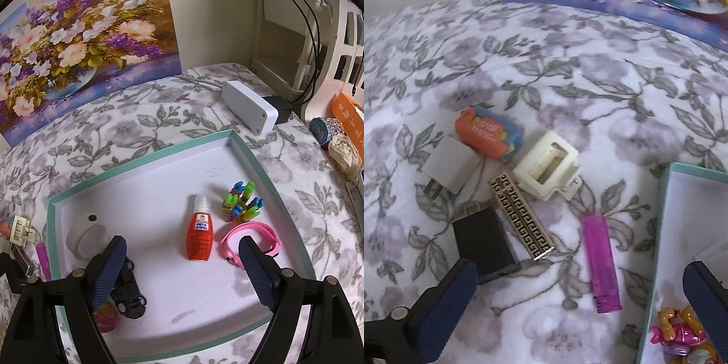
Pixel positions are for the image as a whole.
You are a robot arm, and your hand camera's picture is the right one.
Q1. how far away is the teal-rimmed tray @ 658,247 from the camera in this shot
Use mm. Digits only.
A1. 164

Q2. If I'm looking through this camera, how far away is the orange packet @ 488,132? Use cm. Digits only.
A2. 22.5

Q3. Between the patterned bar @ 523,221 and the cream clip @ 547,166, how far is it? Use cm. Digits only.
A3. 4.9

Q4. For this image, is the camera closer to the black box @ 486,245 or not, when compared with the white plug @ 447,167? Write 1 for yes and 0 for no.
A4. 1

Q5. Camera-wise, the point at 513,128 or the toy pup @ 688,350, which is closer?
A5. toy pup @ 688,350

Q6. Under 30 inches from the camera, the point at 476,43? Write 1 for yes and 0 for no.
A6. 1

